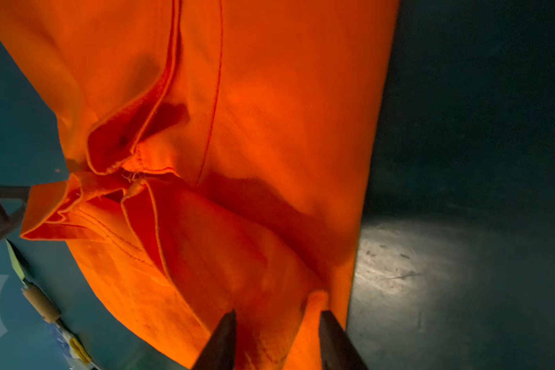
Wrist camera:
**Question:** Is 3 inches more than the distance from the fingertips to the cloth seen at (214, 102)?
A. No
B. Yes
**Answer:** A

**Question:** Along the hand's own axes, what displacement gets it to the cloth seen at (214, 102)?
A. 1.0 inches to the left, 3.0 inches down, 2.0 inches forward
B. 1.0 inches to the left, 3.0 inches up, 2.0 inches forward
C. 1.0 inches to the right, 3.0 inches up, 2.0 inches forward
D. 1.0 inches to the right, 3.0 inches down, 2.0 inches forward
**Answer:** B

